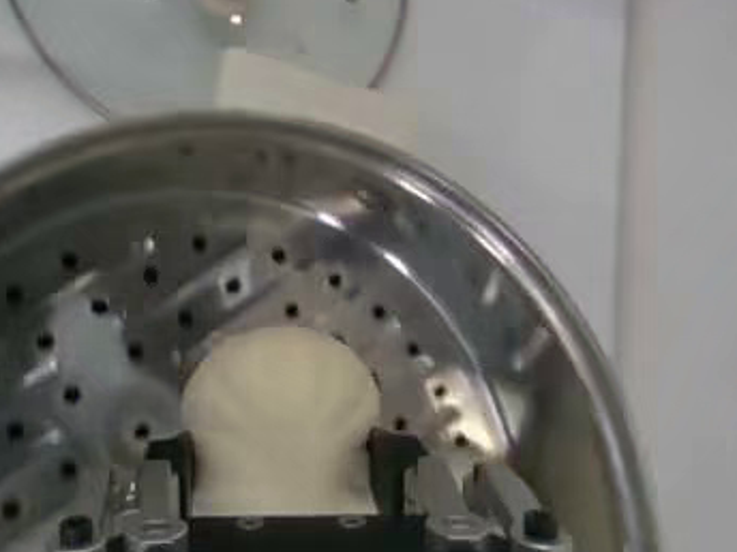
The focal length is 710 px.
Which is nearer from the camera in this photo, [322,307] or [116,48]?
[322,307]

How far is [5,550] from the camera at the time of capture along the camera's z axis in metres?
0.247

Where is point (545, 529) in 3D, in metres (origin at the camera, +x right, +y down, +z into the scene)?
(0.038, 0.056, 0.163)

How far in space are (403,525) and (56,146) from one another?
0.151 meters

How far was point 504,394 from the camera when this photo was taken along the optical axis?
316mm

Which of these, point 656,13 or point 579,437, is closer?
point 579,437

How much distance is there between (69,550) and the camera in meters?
0.135

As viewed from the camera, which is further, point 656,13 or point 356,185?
point 656,13

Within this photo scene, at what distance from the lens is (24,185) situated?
0.209 m

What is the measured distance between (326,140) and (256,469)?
114 mm

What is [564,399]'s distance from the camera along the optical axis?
0.292m

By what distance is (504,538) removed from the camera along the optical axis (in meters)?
0.166

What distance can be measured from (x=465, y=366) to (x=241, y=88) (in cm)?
15.5

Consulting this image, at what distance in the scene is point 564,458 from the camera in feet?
0.965

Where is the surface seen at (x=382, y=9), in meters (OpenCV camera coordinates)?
(0.008, -0.192, 0.519)

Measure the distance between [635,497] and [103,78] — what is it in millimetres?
376

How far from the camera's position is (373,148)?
256 mm
